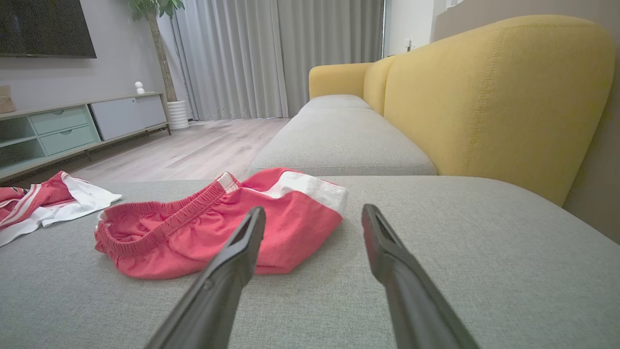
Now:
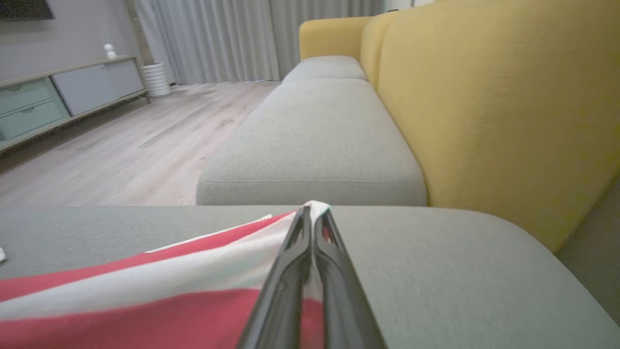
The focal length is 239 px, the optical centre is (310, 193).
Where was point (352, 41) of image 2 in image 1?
[356, 83]
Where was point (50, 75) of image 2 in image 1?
[89, 104]
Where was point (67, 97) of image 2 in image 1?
[101, 123]
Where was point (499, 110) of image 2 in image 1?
[489, 102]
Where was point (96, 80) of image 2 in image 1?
[127, 111]
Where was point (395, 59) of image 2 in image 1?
[400, 88]
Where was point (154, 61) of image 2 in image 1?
[176, 98]
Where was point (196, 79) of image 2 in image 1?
[212, 116]
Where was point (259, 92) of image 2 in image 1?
[272, 126]
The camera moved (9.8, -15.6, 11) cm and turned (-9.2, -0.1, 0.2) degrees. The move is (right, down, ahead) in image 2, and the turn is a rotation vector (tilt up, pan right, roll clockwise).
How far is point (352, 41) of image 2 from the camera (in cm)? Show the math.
Match in image 1: (356, 83)
Lens distortion: small
Without the rotation = (356, 83) rotated by (9.2, 0.1, -0.2) degrees = (360, 32)
Disparity in y = 32 − 41 = -9 px, too small to triangulate
Depth by eye ≈ 227.5 cm
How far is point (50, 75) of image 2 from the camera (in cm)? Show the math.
Match in image 1: (89, 104)
Lens distortion: too large to triangulate
Depth by eye ≈ 164.2 cm
